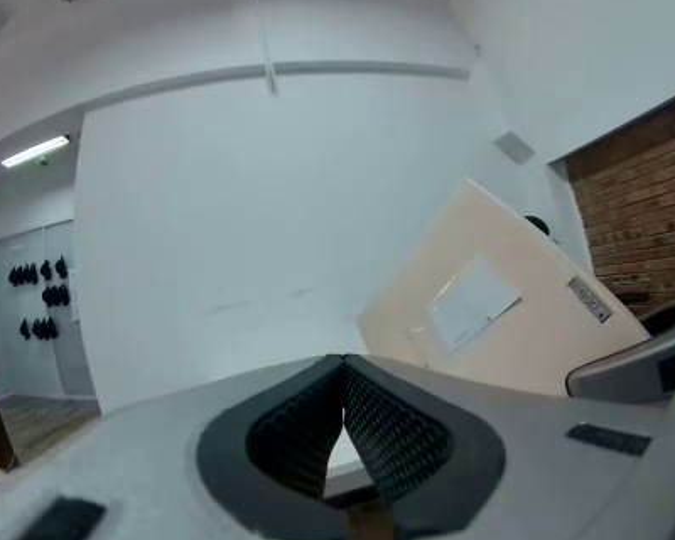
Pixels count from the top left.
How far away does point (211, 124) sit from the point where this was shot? Close to 39.5 in.
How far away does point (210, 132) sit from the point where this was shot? Close to 39.4 in.
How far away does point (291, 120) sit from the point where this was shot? Close to 42.0 in.
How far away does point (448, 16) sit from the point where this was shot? Close to 48.9 in.
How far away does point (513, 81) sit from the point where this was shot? Close to 43.9 in.
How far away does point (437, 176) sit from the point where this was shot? Close to 46.5 in.
